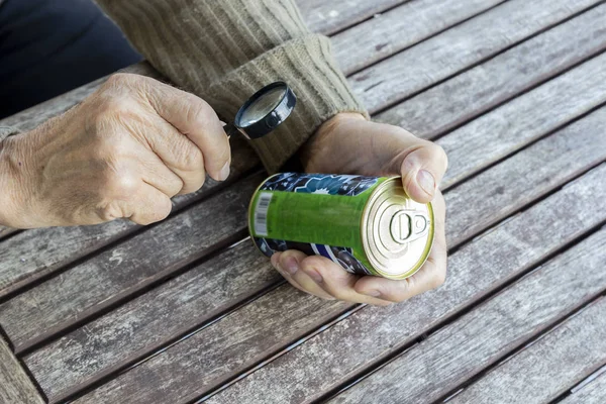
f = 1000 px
Can you estimate how long the tin can is? Roughly is fine.

Around 119 millimeters.

how long is the magnifying glass lens actually, not in the image
Roughly is fine.

Around 38 millimeters.

how big is the can lid seen at (396, 231) lengthwise
Roughly is fine.

Around 64 millimeters.

